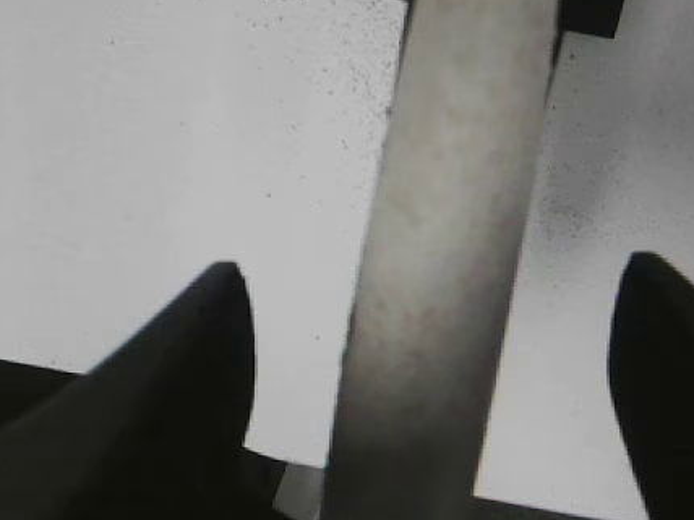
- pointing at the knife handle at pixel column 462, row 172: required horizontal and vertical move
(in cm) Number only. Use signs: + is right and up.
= [0.3, 3.8]
